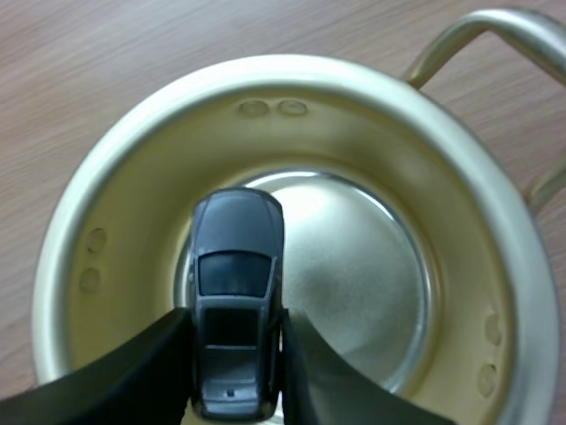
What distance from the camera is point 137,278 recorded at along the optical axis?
0.174 metres

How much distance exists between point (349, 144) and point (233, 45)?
0.319 feet

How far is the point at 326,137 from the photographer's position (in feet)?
0.513

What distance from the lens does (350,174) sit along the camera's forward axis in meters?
0.179

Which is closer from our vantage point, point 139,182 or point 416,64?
point 139,182

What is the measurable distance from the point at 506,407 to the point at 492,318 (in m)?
0.024

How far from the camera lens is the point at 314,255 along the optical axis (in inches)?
7.11

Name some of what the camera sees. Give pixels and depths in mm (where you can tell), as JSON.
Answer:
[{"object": "wire handle", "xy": [535, 39]}, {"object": "small grey toy car", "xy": [235, 264], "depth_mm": 101}]

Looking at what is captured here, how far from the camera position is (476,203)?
111mm

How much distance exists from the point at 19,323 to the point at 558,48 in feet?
0.876

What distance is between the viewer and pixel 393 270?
0.565 feet

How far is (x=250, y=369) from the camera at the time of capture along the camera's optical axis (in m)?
0.102

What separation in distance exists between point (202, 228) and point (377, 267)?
0.098 metres

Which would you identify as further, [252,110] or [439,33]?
[439,33]

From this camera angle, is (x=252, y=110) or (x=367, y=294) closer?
(x=252, y=110)

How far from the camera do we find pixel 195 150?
15.7 centimetres

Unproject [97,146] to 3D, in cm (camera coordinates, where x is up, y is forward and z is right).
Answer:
(2.4, 13.9, -6.8)

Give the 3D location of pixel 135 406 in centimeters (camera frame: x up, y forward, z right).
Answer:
(-3.7, 7.1, -2.8)
